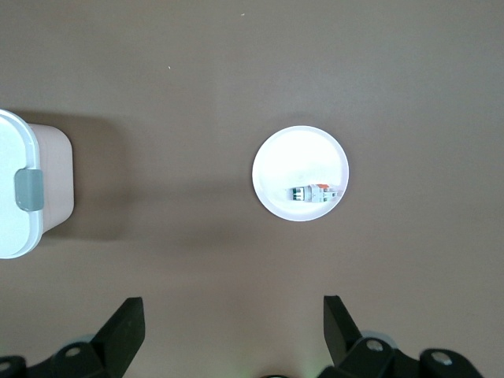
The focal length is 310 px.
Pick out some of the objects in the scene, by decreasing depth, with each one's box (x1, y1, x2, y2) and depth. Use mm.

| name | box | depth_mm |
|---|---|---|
| white round plate | [252, 126, 349, 221] | 592 |
| white plastic container | [0, 109, 74, 259] | 466 |

